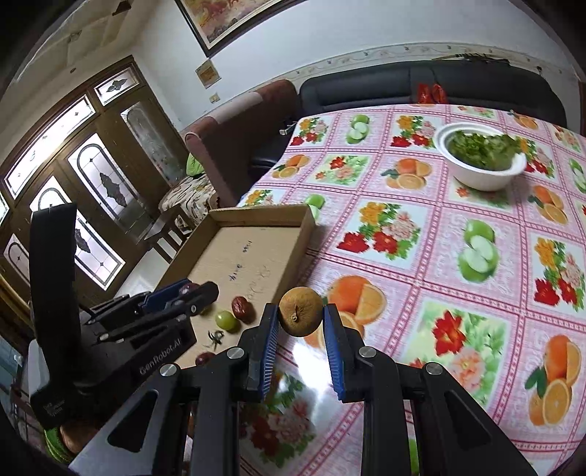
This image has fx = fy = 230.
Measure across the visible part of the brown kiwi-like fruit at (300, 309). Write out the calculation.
Real size ≈ 2.7 cm
Opposite edges: (299, 337), (301, 286)
Apparent size = √((301 - 299)² + (337 - 286)²) = 51 px
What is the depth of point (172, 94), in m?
2.112
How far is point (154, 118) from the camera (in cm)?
222.0
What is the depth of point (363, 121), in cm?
40.5
